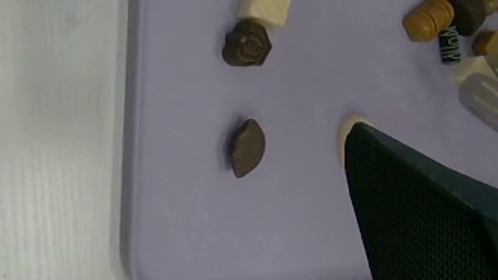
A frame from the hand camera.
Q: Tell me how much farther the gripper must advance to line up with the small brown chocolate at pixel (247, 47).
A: Roughly 5.3 in ahead of the tips.
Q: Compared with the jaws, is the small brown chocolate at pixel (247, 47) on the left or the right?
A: Right, no doubt.
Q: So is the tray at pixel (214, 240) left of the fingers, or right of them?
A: Looks like right.
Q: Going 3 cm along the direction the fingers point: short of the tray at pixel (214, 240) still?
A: yes
